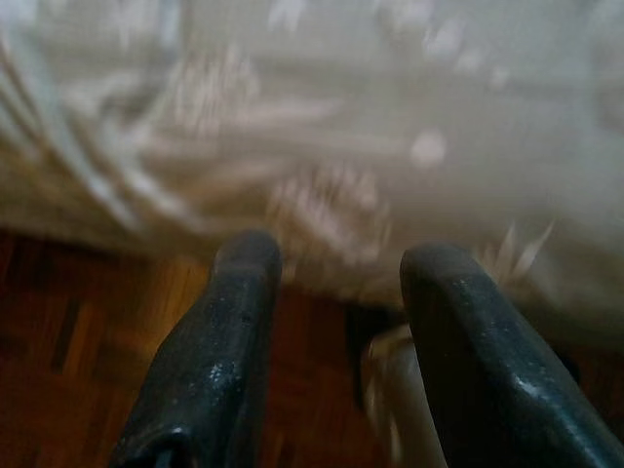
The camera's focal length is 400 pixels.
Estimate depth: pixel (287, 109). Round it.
Around 24 centimeters.
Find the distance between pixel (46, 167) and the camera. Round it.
Its depth is about 26 centimeters.
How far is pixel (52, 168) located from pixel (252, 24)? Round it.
Straight line: 16 centimeters.
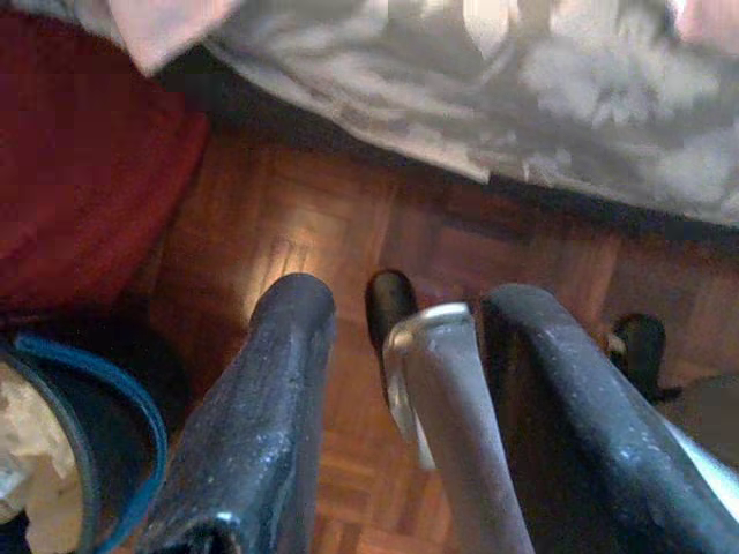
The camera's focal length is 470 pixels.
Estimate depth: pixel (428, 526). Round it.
Around 67 centimeters.
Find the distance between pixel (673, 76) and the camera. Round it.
Its depth is about 24 centimeters.
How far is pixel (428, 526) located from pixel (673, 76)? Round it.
Straight line: 64 centimeters.
